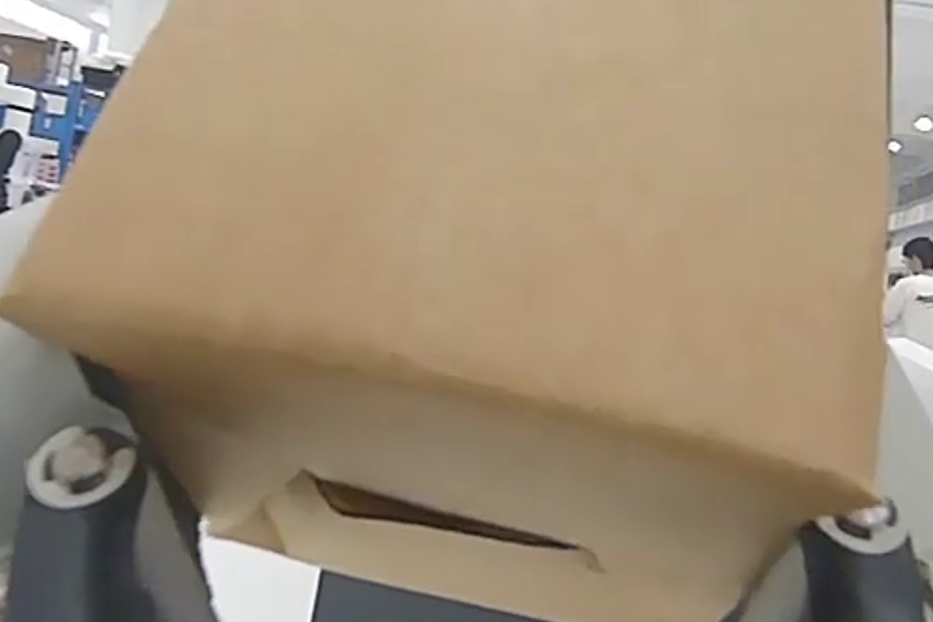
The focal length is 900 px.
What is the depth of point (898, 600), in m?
0.084
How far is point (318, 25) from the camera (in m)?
0.101
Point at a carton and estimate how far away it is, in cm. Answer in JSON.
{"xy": [479, 202], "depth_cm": 9.2}
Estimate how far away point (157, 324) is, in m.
0.085
